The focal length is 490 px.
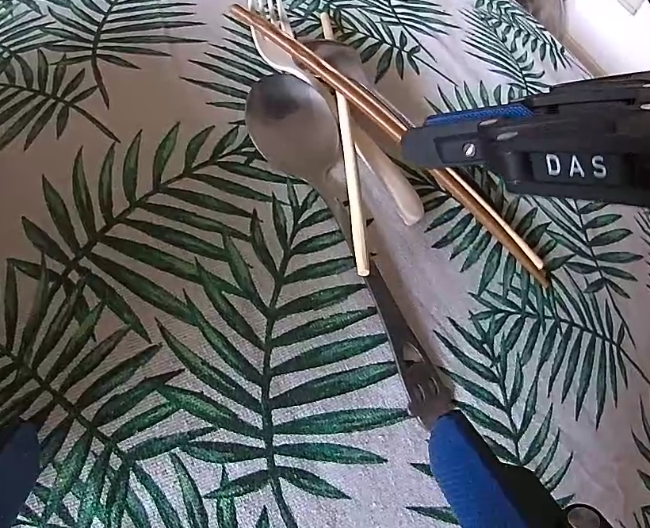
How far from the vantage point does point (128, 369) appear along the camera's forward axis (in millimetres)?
146

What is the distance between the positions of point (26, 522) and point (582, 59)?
1.971m

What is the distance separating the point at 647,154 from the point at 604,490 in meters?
0.152

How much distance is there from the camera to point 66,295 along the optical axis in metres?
0.151

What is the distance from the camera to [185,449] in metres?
0.140

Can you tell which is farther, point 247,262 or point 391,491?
point 247,262

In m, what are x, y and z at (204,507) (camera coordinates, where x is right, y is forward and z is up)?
(-0.035, 0.132, -0.074)

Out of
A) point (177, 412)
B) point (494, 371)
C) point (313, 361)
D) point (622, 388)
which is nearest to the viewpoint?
point (177, 412)

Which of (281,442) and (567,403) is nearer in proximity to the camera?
(281,442)

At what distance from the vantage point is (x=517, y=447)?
0.577 ft

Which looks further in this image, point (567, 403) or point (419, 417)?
point (567, 403)

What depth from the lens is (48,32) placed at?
0.215 m

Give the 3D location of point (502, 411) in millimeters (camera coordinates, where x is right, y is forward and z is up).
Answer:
(74, 182, -57)

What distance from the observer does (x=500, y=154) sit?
15.0 cm

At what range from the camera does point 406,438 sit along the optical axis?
16.4 centimetres

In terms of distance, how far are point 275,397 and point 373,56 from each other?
0.212 metres

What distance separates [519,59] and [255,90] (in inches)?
9.92

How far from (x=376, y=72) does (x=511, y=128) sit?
0.438ft

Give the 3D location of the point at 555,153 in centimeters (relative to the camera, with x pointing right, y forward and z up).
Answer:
(7.0, 13.2, 3.3)

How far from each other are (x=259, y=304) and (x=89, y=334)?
61mm

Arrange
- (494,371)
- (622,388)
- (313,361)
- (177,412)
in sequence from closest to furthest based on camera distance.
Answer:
(177,412) < (313,361) < (494,371) < (622,388)

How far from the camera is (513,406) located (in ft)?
0.606

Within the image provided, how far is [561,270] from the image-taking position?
23.4 cm
